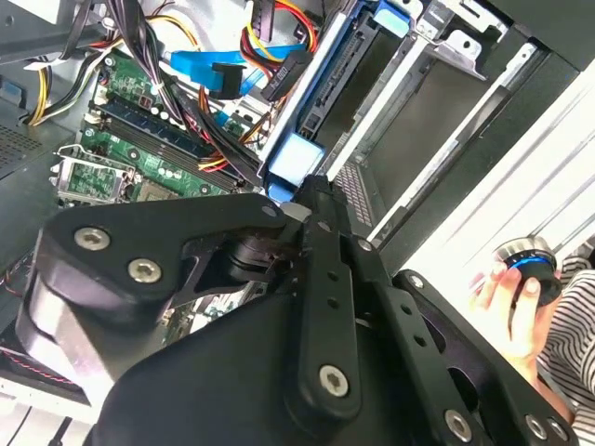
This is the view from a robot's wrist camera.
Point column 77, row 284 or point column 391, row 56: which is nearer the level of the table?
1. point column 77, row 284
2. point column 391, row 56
2
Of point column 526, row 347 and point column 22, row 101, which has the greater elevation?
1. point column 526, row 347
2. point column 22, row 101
1
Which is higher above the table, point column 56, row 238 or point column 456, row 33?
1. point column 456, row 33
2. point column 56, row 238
2
